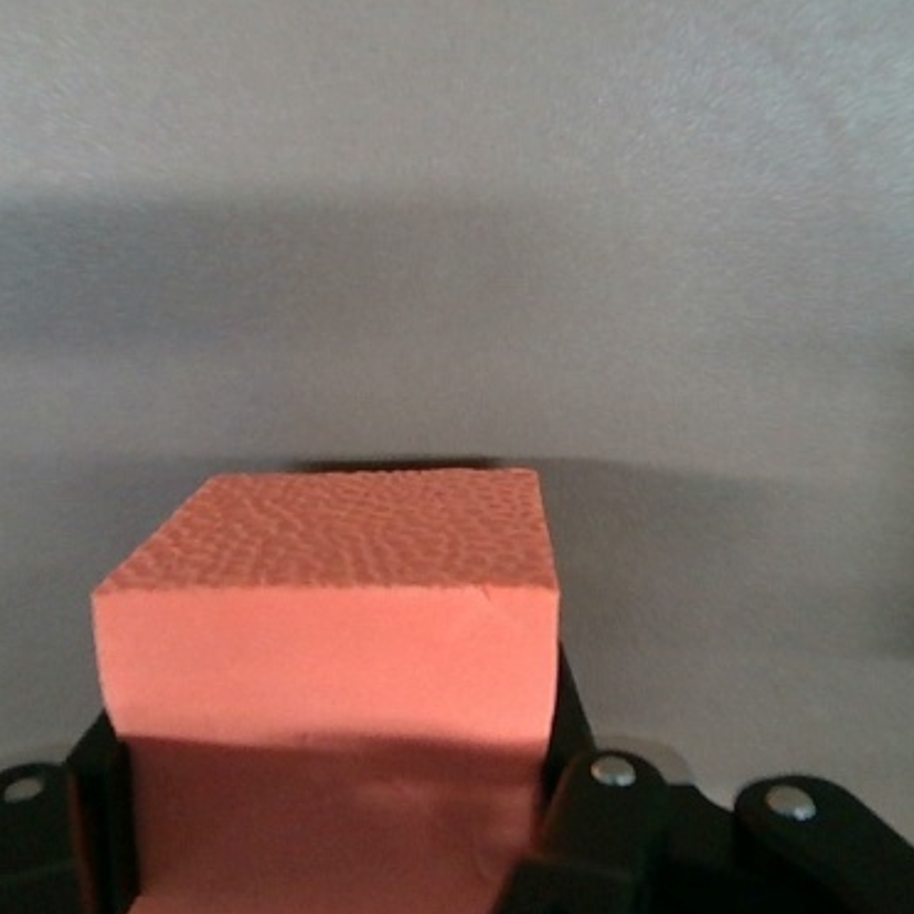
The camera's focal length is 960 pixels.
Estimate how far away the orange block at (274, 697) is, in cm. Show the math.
Real span ≈ 5.7 cm
Edge pixels: (104, 697), (553, 697)
Span in the image = 553 - 104 = 449 px
Distance from the camera = focal length × real span / span in the image = 960 × 5.7 / 449 = 12.2 cm
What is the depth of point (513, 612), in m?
0.115
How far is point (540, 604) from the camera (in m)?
0.115
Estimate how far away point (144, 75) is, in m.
0.183
